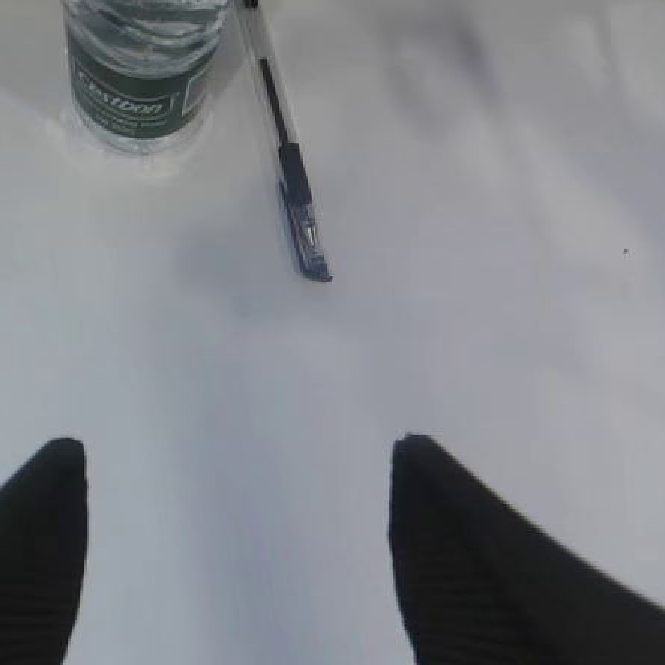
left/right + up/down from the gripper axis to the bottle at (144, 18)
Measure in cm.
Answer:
left 3.0 cm and up 7.0 cm
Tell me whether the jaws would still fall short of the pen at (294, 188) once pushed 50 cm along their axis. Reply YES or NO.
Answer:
NO
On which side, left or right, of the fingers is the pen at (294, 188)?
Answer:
right
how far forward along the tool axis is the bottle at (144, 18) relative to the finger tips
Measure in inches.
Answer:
6.1 in
